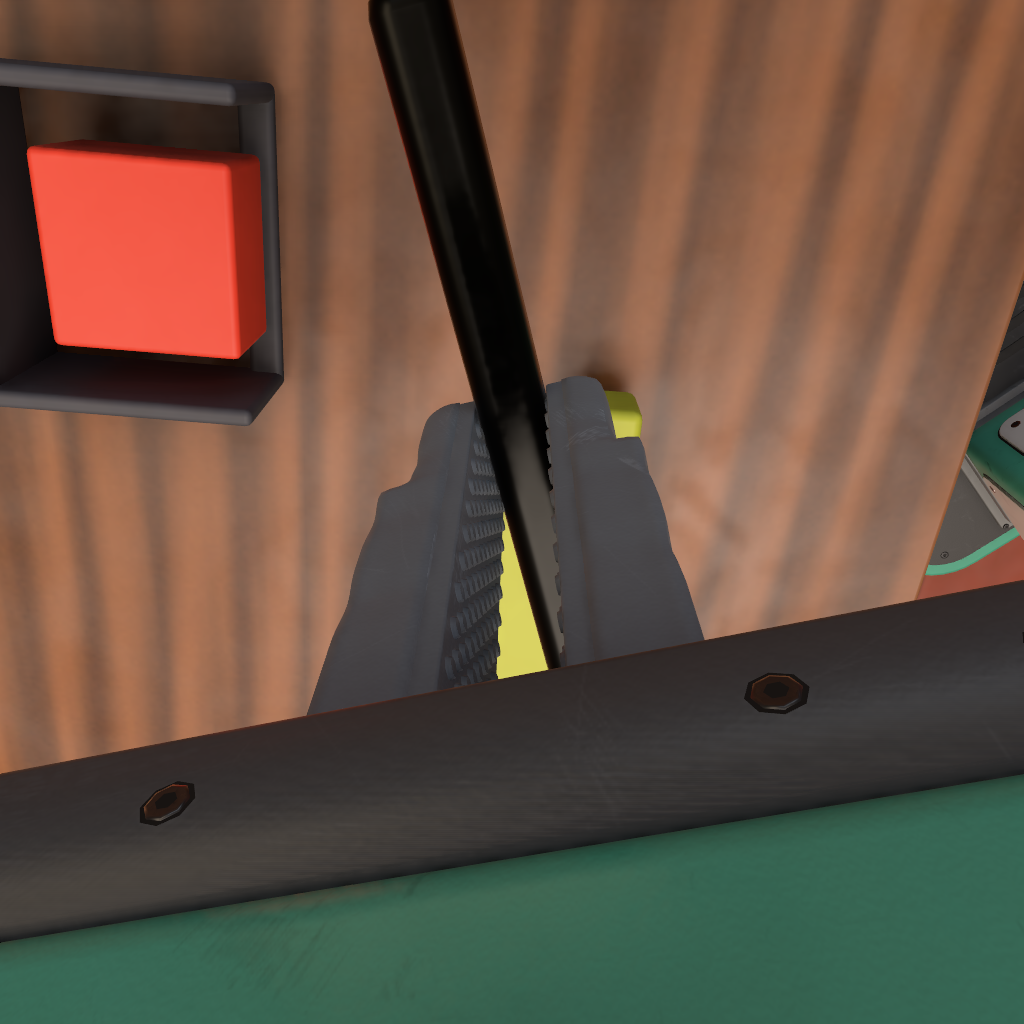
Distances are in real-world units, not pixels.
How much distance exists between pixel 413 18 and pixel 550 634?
0.121 metres

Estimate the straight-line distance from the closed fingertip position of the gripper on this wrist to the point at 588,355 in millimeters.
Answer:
98

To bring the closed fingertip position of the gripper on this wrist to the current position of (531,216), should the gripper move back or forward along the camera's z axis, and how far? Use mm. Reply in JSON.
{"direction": "forward", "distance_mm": 71}

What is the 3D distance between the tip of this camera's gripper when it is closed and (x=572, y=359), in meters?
0.097

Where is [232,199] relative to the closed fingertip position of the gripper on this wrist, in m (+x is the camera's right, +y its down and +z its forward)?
(-0.073, -0.064, 0.036)

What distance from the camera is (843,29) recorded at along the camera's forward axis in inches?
9.23

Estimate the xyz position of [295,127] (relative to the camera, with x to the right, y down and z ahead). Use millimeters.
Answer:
(-61, -107, 246)

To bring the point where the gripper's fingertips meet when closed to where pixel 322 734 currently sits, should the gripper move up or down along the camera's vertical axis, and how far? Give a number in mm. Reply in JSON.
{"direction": "down", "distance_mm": 34}

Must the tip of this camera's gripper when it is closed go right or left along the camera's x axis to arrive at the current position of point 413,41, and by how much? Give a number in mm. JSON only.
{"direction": "left", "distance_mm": 18}

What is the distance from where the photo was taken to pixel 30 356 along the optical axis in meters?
0.257

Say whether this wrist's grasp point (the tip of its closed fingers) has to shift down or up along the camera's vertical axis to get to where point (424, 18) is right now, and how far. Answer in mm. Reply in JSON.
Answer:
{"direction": "up", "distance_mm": 64}

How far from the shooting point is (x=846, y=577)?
308 mm

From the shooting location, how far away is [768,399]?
11.02 inches

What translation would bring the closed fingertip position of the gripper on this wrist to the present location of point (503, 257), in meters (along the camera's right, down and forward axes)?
(-0.004, -0.031, -0.027)

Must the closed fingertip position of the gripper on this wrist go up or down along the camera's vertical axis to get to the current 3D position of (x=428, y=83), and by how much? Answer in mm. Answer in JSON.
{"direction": "up", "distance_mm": 56}

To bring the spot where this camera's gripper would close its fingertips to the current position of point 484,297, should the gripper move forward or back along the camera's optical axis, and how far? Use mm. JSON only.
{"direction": "back", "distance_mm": 25}

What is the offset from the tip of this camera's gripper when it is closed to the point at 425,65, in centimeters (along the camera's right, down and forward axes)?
(-1.7, -5.8, -4.2)

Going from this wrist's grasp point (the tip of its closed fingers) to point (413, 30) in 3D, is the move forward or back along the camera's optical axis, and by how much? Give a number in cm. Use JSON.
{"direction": "back", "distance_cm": 4.4}
